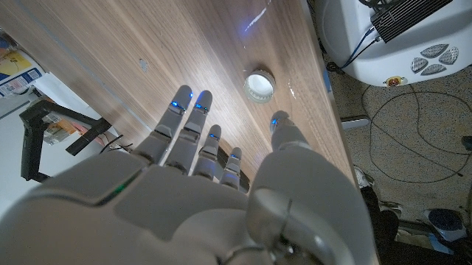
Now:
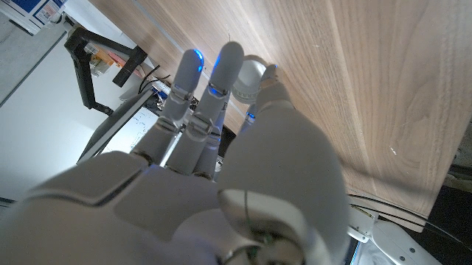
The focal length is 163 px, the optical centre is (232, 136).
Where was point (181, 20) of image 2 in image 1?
[142, 100]
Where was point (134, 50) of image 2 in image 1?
[98, 121]
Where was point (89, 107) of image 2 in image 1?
[27, 179]
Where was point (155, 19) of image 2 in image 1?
[120, 98]
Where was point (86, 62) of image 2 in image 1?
[40, 131]
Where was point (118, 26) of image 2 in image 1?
[85, 100]
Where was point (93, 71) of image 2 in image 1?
[48, 139]
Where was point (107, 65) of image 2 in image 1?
[67, 134]
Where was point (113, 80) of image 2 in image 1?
[67, 148]
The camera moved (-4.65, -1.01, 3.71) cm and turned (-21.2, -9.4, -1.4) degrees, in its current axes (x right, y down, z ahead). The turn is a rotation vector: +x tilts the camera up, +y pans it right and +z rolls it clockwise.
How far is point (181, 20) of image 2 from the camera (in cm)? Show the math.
Match in image 1: (142, 100)
Lens distortion: small, but non-square pixels can throw off triangulation
Depth ≈ 32.5 cm
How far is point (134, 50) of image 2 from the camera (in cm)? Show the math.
Match in image 1: (98, 121)
Lens distortion: small, but non-square pixels can throw off triangulation
Depth ≈ 62.6 cm
